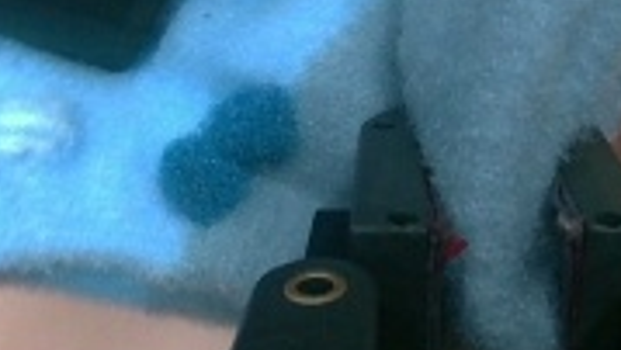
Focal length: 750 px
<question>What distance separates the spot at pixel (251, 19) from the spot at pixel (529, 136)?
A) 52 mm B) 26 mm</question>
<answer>A</answer>
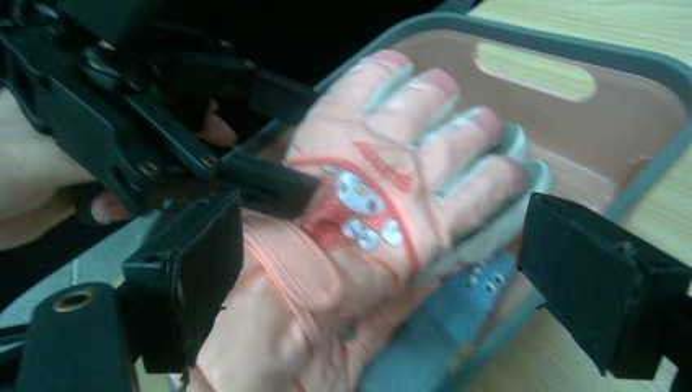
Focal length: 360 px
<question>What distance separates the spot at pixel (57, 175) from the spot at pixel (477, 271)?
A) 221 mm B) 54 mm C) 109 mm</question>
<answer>A</answer>
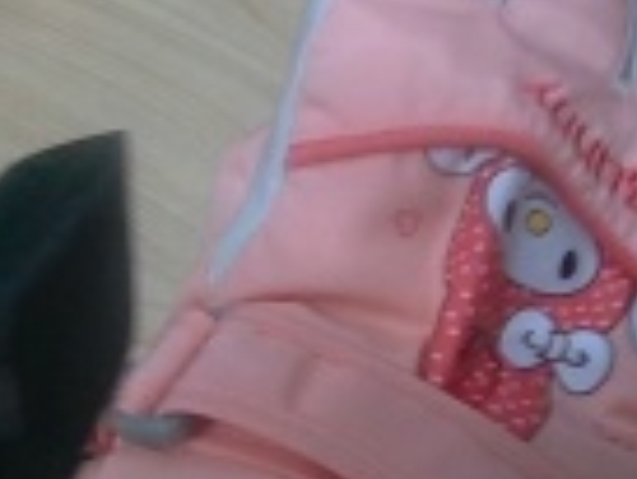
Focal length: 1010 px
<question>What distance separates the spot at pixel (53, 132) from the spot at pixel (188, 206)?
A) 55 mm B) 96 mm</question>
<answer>A</answer>
